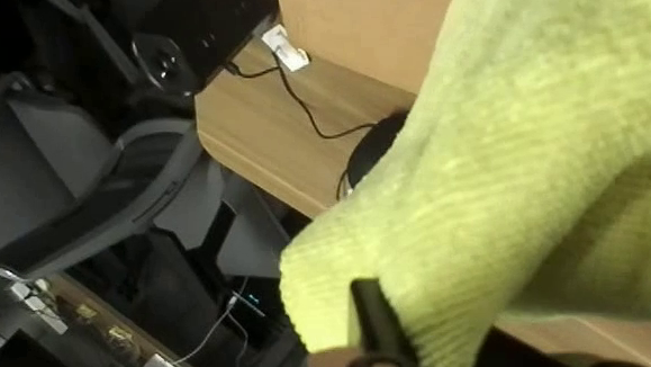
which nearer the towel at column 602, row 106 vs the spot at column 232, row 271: towel at column 602, row 106
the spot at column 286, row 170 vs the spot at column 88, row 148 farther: spot at column 88, row 148
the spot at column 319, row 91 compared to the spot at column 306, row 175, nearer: spot at column 319, row 91
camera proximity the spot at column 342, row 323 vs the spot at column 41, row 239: spot at column 342, row 323
